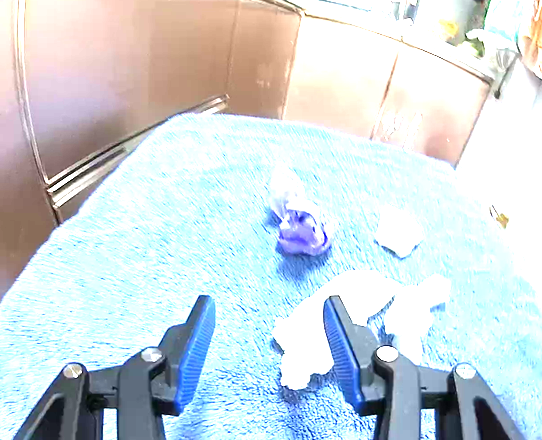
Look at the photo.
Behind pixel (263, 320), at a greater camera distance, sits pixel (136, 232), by four centimetres.
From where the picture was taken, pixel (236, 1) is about fifty-four centimetres away.
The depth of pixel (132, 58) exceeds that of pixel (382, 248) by ten centimetres.
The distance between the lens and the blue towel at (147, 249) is twenty-two centimetres.
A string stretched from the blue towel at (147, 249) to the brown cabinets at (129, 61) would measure thirty-six centimetres.
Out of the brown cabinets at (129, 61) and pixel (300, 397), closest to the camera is pixel (300, 397).
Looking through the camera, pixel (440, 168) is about forty-seven centimetres away.
